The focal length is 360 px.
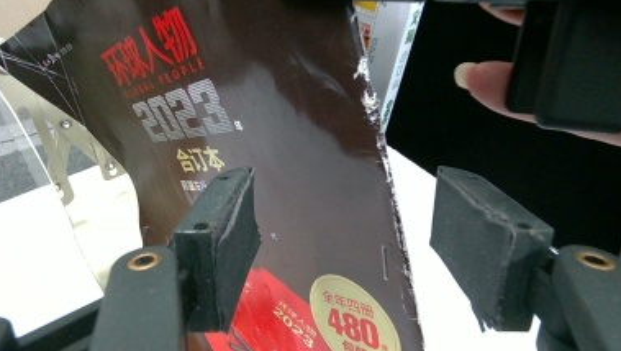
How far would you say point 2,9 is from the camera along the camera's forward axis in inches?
44.06

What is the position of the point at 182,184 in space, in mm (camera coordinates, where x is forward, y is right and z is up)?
(197, -70, -5)

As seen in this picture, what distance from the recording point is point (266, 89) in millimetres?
100

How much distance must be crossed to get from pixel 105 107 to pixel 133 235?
0.16 metres

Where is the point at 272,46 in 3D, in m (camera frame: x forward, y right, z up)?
(0.091, -0.010, 0.033)

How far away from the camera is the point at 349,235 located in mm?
102

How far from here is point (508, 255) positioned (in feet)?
0.28

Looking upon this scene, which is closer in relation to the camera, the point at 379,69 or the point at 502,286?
the point at 502,286

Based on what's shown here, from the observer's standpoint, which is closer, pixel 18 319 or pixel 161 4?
pixel 161 4

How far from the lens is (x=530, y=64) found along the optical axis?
83 mm

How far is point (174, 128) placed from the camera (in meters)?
0.17

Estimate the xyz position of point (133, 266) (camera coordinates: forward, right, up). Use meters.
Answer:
(0.079, -0.039, -0.020)

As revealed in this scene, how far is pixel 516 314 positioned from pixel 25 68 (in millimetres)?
296

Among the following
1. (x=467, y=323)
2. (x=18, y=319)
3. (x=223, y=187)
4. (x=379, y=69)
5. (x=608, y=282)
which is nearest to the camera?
(x=608, y=282)

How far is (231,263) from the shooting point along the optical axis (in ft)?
0.32

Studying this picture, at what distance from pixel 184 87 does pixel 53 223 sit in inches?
10.86

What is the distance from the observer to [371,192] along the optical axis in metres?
0.09

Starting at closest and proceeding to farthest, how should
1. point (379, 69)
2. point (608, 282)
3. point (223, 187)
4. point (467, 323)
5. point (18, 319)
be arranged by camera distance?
point (608, 282), point (223, 187), point (379, 69), point (18, 319), point (467, 323)

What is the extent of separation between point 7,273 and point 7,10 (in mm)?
1262

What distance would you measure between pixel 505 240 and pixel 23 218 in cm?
39.9

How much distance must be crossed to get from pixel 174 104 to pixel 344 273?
4.26 inches

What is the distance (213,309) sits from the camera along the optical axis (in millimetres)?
88

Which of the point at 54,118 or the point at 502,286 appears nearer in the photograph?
the point at 502,286
